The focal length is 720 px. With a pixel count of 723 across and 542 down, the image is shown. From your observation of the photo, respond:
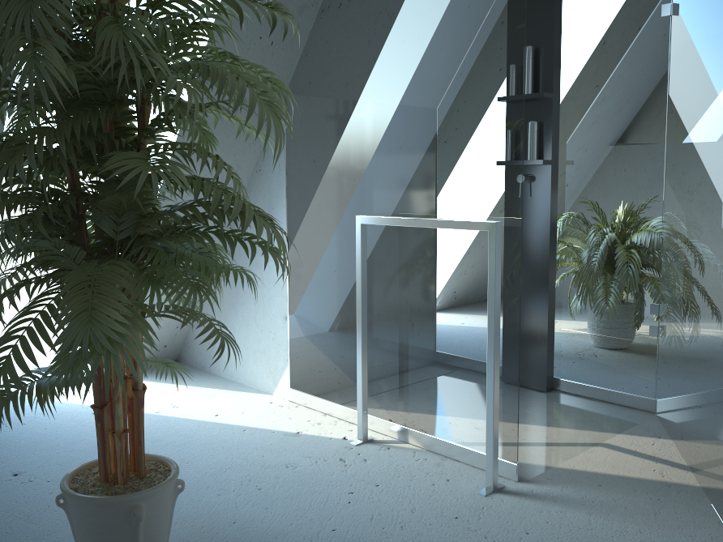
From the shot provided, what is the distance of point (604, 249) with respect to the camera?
316 cm

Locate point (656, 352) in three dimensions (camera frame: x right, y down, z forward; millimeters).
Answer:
(1238, 340, 3032)

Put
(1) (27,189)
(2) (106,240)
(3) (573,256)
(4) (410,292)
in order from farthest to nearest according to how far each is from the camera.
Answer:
1. (3) (573,256)
2. (4) (410,292)
3. (2) (106,240)
4. (1) (27,189)

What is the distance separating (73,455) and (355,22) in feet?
6.31

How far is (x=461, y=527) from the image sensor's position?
2068mm

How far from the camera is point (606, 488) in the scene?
7.64 ft

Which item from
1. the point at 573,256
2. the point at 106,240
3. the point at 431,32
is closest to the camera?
the point at 106,240

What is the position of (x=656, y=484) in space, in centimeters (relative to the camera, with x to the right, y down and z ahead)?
(96, 69, 236)

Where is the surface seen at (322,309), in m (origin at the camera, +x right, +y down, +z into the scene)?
(-0.17, 0.16, 3.03)

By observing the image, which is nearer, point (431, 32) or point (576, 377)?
point (431, 32)

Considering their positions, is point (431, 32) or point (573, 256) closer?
point (431, 32)

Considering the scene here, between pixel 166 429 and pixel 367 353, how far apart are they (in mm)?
865

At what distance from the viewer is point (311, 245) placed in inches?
120

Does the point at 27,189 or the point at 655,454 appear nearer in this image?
the point at 27,189

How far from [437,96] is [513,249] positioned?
0.60m

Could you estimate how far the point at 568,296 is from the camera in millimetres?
3309

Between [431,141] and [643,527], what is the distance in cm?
139

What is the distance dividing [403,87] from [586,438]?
1500 millimetres

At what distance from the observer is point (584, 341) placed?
327 centimetres

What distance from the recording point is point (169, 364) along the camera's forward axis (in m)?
2.15

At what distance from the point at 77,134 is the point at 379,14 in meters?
1.47

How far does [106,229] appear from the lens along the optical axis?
1.62 meters

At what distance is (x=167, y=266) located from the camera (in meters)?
1.56
